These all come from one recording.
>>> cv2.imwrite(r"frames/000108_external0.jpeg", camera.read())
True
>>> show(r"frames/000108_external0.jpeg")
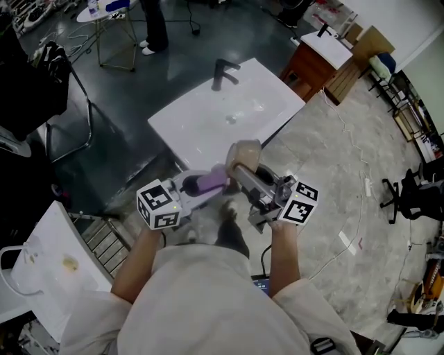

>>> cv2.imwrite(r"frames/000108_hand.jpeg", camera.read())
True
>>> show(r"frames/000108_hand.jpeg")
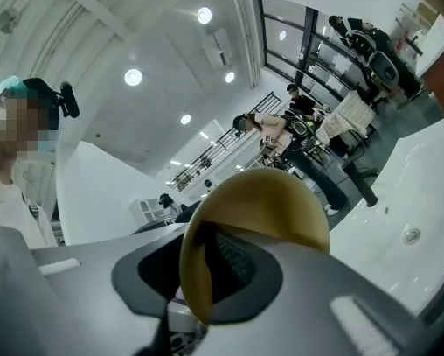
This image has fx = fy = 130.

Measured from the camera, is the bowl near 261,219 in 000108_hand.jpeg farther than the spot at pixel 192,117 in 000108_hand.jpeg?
no
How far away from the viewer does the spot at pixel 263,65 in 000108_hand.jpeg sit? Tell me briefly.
Somewhere near 4.80 metres.
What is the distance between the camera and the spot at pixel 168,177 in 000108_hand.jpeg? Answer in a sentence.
I'd say 7.20 metres.
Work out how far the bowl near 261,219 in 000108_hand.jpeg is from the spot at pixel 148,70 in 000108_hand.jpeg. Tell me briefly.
Straight line: 5.23 metres.
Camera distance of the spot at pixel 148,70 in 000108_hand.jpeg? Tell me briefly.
Approximately 3.09 metres.
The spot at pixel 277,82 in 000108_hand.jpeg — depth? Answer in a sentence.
I'd estimate 4.80 metres.
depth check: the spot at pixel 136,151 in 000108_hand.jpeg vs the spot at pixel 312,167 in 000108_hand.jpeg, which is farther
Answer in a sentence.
The spot at pixel 136,151 in 000108_hand.jpeg is further.
